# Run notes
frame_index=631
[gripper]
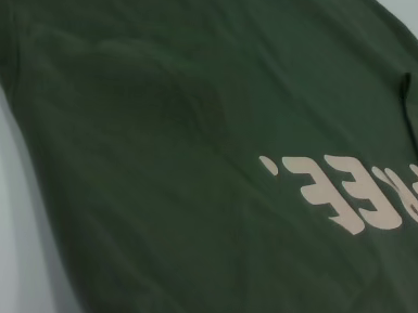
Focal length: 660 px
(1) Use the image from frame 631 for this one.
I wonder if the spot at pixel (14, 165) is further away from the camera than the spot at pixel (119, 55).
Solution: nope
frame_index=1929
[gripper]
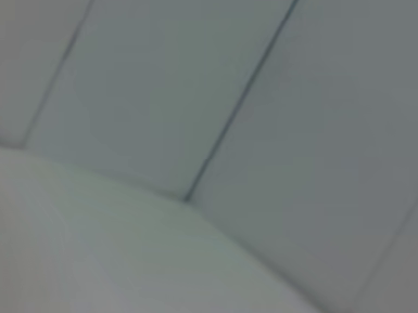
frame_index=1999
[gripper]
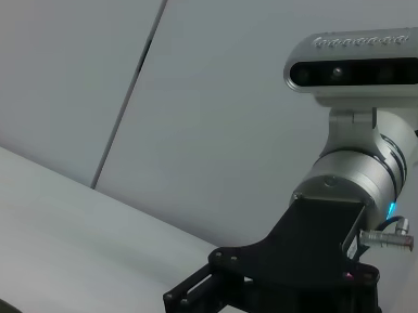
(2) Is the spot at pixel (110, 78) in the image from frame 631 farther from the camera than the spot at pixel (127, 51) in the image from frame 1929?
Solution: nope
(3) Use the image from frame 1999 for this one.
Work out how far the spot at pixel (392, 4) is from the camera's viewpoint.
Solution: 0.767 m
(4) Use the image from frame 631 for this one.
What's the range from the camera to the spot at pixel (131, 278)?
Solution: 0.243 m
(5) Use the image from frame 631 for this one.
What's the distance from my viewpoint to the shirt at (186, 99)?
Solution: 0.353 m
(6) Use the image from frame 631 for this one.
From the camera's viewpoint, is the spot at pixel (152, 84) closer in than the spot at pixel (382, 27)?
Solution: yep
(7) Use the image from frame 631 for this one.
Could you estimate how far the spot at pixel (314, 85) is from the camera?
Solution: 0.466 m
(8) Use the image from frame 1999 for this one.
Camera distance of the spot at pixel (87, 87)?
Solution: 0.830 m
